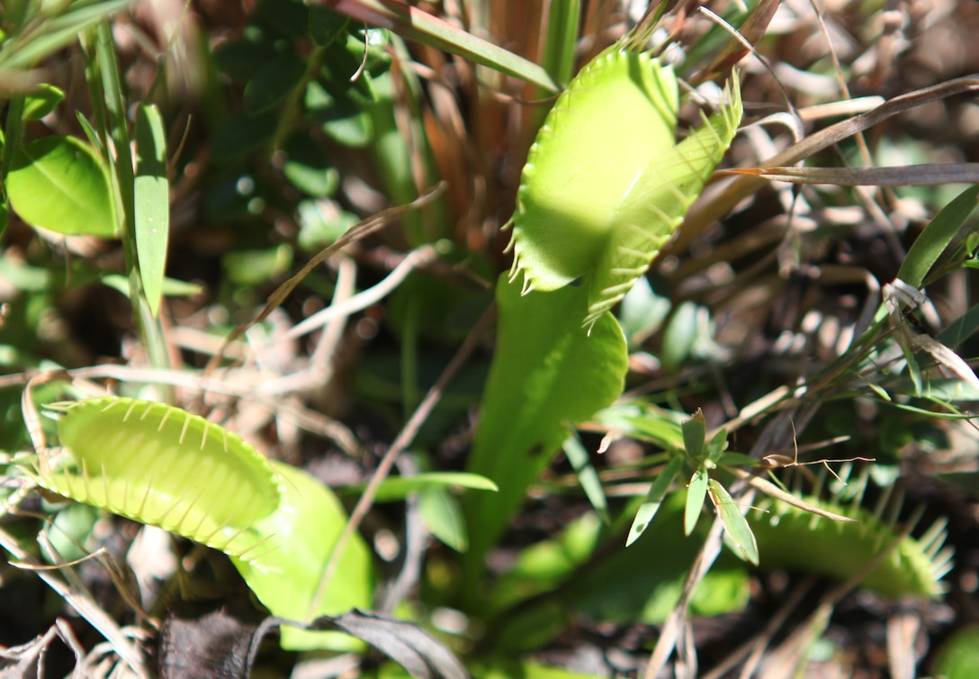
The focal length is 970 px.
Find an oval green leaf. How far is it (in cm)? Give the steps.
Position in the image: (308, 563)
Edges: (291, 466), (321, 647)
Span in pixels = √((321 − 291)² + (647 − 466)²) = 183 px
Actual span ≈ 2.7 cm
Depth = focal length × actual span ÷ span in pixels = 970 × 2.7 ÷ 183 = 14.3 cm
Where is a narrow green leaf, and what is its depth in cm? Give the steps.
Position in the image: (536, 398)
Edges: (471, 574), (580, 289)
Span in pixels = √((580 − 471)² + (574 − 289)²) = 305 px
Actual span ≈ 4.6 cm
Depth = focal length × actual span ÷ span in pixels = 970 × 4.6 ÷ 305 = 14.6 cm
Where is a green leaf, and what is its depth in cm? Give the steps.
Position in the image: (214, 504)
Edges: (50, 408), (370, 596)
Span in pixels = √((370 − 50)² + (596 − 408)²) = 371 px
Actual span ≈ 4.8 cm
Depth = focal length × actual span ÷ span in pixels = 970 × 4.8 ÷ 371 = 12.5 cm
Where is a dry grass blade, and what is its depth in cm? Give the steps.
Position in the image: (322, 258)
Edges: (204, 371), (444, 181)
Span in pixels = √((444 − 204)² + (371 − 181)²) = 306 px
Actual span ≈ 4.2 cm
Depth = focal length × actual span ÷ span in pixels = 970 × 4.2 ÷ 306 = 13.3 cm
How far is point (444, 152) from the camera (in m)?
0.173
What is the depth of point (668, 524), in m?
0.164
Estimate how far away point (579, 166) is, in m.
0.118
